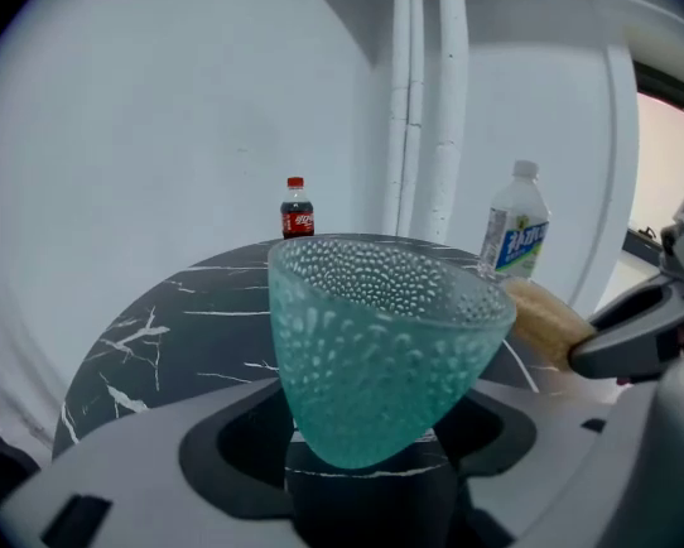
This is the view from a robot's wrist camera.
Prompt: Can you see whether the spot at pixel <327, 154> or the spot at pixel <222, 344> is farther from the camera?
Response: spot at pixel <327, 154>

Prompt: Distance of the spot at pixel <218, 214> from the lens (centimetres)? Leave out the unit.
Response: 55.5

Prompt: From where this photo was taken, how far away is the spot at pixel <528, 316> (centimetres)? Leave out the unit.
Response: 9.2

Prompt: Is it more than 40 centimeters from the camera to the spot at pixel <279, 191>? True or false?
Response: true

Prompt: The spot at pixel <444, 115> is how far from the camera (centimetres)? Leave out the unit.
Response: 43.9

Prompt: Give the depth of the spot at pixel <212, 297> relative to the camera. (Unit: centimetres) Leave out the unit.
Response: 26.8

